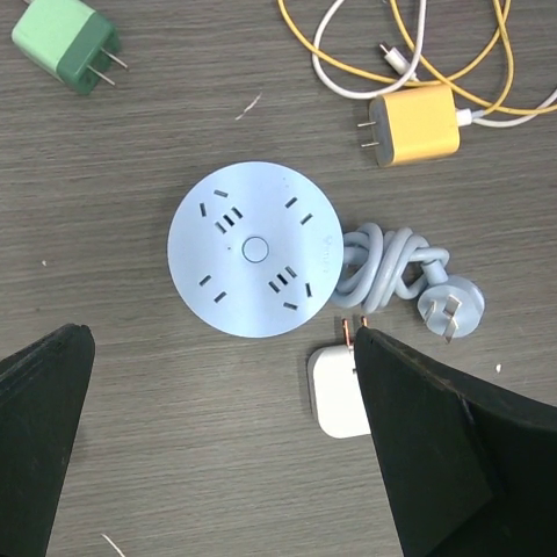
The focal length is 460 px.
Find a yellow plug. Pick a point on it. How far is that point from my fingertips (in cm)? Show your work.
Where the fingertips would meet: at (222, 336), depth ~ 14.9 cm
Yellow plug: at (413, 122), depth ~ 26.7 cm
Forward = object depth - fingertip depth = 26.7 - 14.9 = 11.8 cm
Right of the fingertips ~ 11.0 cm
Down from the fingertips ~ -11.2 cm
Total distance = sqrt(forward**2 + right**2 + down**2) = sqrt(11.8**2 + 11.0**2 + (-11.2)**2) = 19.6 cm
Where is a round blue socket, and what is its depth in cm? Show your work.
Pixel: (257, 237)
Edge pixels: (255, 161), (255, 337)
Apparent size = 337 - 161 = 176 px
Actual size ~ 9.9 cm
Distance = focal length * actual size / apparent size = 460 * 9.9 / 176 = 25.9 cm
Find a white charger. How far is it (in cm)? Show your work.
Pixel: (339, 411)
Edge pixels: (326, 347), (345, 438)
Apparent size = sqrt((345 - 326)**2 + (438 - 347)**2) = 93 px
Actual size ~ 5.8 cm
Distance = focal length * actual size / apparent size = 460 * 5.8 / 93 = 28.7 cm
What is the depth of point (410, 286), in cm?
29.2
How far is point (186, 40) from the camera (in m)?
0.281
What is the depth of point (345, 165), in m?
0.292
